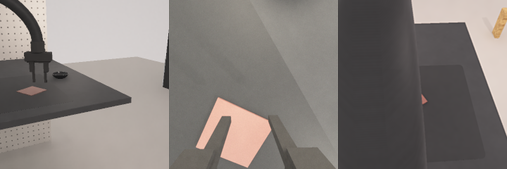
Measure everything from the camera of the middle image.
Which way is the tile from the gripper, left or right? Tell me briefly.
=> Left, judging by the image.
how far is the tile in front of gripper along the direction its pointing
Tell me briefly.
=> Something like 2.8 centimeters.
How far do you have to raise or lower the gripper, in its own frame, to point straight at the tile? Tell me briefly.
=> Just 4.7 centimeters down.
